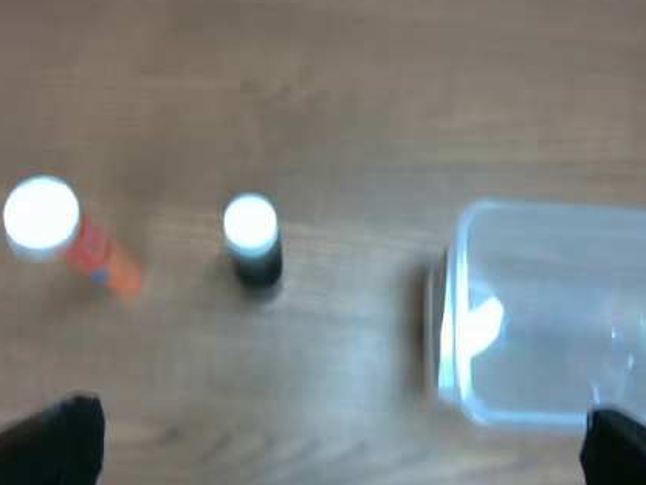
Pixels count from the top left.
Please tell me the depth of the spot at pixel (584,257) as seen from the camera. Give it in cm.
40.4 cm

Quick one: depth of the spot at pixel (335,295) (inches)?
15.1 in

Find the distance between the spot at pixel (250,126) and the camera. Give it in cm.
42.2 cm

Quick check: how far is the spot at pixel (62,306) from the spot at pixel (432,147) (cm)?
31.5 cm

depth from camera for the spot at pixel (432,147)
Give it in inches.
16.8 in

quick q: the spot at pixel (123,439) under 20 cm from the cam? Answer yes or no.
no

